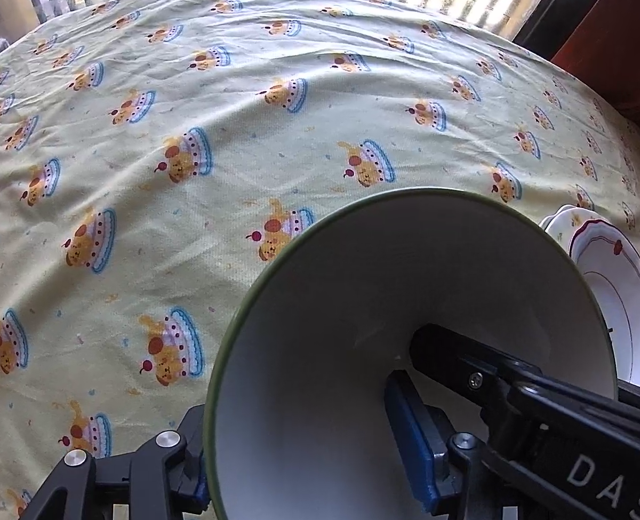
> How far from the camera would you say point (352,105) is?
It's 9.0 in away.
> what is distance of point (513,193) to the camera
Estimated at 9.0 in.
> What's the range from the camera to point (321,495)?
The camera is 3.4 in from point (321,495).
> What's the z-distance of point (330,320) from the camera?
About 4.0 in.
> Let me know the depth of point (342,237).
3.4 in or so.
